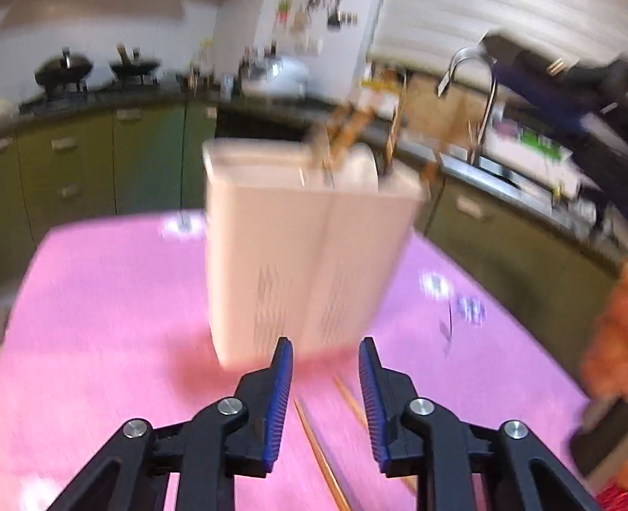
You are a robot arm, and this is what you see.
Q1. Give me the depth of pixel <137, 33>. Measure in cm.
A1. 131 cm

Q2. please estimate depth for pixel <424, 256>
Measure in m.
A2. 0.46 m

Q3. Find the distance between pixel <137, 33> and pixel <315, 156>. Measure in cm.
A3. 199 cm

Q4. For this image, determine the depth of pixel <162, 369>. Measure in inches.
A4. 9 in

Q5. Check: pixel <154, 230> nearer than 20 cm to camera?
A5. no

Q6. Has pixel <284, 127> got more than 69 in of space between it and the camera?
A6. no

